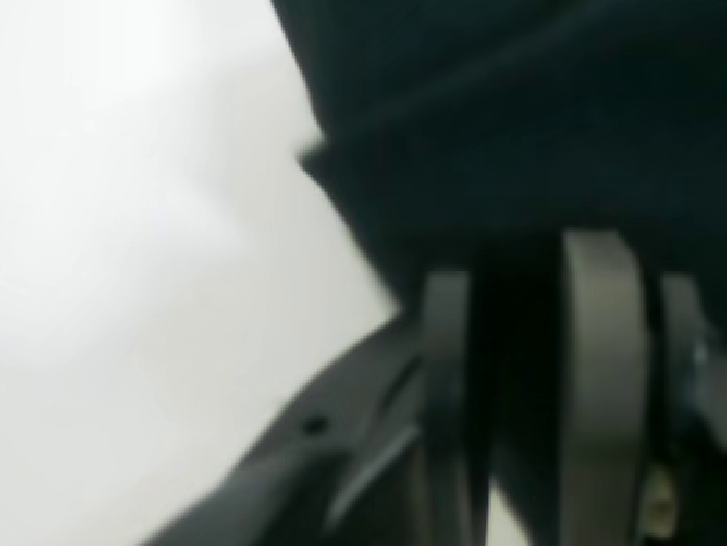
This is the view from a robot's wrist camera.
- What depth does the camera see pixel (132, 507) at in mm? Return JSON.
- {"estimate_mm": 161}
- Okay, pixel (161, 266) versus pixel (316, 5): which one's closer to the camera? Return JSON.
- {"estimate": "pixel (316, 5)"}
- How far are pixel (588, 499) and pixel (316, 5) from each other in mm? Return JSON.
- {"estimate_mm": 85}
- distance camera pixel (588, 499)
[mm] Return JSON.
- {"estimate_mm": 89}
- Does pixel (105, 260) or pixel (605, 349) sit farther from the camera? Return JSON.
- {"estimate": "pixel (105, 260)"}
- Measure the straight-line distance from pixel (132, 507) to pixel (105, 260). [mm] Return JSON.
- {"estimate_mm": 44}
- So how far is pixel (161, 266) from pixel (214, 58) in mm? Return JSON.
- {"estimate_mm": 37}
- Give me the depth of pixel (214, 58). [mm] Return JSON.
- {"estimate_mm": 157}
